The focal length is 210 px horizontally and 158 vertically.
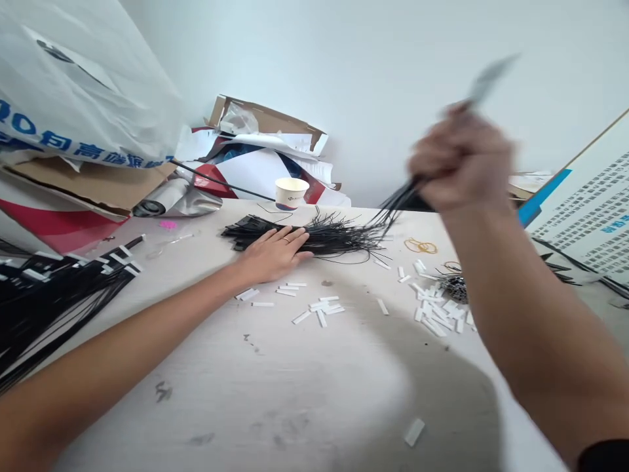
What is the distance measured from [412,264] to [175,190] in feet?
1.654

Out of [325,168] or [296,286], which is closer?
[296,286]

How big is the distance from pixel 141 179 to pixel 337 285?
15.45 inches

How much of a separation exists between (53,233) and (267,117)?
2.948 ft

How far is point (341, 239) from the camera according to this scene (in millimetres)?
431

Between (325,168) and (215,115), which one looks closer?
(215,115)

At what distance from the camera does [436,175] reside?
0.239m

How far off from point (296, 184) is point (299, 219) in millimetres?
98

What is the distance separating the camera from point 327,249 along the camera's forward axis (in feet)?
1.312

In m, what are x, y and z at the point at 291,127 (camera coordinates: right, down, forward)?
(-0.101, -0.596, 0.885)

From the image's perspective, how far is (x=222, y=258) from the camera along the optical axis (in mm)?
328

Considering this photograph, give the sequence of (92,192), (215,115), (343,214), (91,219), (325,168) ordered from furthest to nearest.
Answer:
(325,168) > (215,115) > (343,214) > (91,219) > (92,192)

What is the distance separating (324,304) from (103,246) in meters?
0.376

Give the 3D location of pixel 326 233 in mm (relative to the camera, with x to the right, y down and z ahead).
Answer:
(22, -7, 438)

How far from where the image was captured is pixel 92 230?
0.268m

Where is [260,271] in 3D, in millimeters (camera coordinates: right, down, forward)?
(-74, 65, 280)

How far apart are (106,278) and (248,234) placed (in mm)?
226

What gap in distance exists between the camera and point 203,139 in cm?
70.8

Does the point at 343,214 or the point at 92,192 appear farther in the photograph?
the point at 343,214

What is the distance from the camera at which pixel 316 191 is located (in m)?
0.915

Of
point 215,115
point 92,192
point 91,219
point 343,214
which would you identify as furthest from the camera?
point 215,115

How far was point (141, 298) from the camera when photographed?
238mm

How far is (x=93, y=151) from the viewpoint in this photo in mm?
181
